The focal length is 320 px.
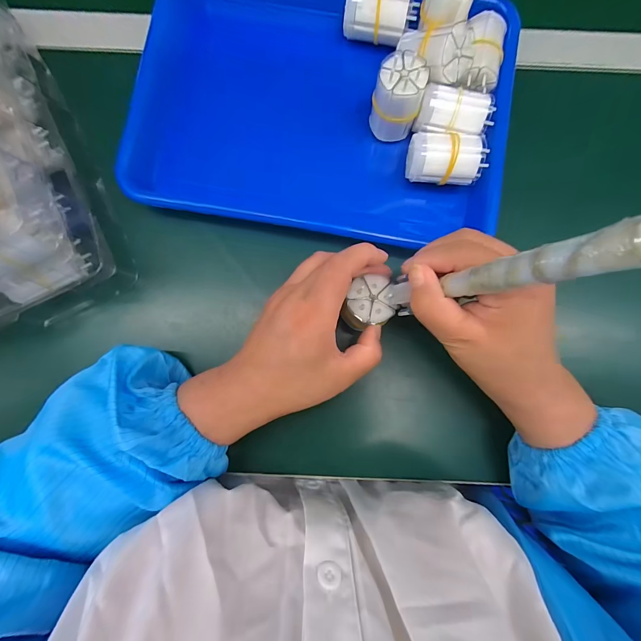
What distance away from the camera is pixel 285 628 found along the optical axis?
151 mm

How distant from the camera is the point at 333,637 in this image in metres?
0.15

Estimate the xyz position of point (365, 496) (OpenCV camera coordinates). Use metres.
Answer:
(0.033, 0.131, 0.239)

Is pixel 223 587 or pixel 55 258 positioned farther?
pixel 55 258

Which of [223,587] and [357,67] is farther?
[357,67]

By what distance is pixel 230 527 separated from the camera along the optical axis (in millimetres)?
187

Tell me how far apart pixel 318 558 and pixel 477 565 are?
84mm

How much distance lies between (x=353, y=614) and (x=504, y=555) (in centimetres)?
9.1

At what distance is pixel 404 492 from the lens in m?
0.23

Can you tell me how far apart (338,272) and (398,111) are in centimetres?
16.7

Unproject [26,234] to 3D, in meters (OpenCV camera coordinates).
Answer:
(-0.206, -0.060, 0.227)

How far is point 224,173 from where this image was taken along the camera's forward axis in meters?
0.31

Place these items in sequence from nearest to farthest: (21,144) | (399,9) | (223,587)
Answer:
1. (223,587)
2. (21,144)
3. (399,9)

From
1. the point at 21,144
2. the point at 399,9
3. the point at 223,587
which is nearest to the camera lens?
the point at 223,587

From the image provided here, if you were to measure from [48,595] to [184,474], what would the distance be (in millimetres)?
87

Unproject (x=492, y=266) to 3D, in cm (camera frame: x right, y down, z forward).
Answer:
(8.7, -2.7, 16.3)

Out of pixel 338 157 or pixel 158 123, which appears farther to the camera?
pixel 338 157

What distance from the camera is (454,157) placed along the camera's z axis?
26.5 centimetres

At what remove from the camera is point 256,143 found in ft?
1.02

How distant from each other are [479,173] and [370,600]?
0.32 meters

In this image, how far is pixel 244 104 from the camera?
11.88 inches

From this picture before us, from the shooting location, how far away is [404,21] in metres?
0.29

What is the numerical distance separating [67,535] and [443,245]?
30.3cm
